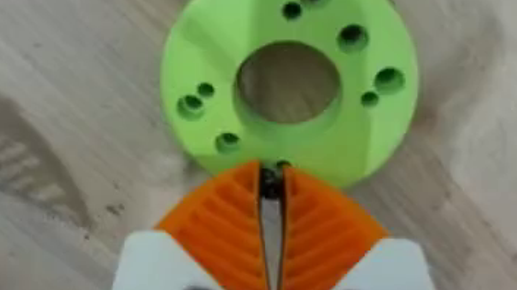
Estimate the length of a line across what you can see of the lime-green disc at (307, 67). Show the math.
Physical size: about 9.4 cm
Opposite edges: (165, 53), (418, 79)
Size in the image = sqrt((418 - 165)^2 + (79 - 53)^2) = 254 px
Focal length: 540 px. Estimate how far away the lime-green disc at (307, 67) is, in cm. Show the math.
Distance = focal length * physical size / size in the image = 540 * 9.4 / 254 = 20.0 cm
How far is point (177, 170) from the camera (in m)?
0.224
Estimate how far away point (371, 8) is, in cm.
19.0
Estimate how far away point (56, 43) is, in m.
0.201
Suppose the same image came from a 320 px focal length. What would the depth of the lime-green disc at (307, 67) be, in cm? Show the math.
Distance = focal length * physical size / size in the image = 320 * 9.4 / 254 = 11.8 cm
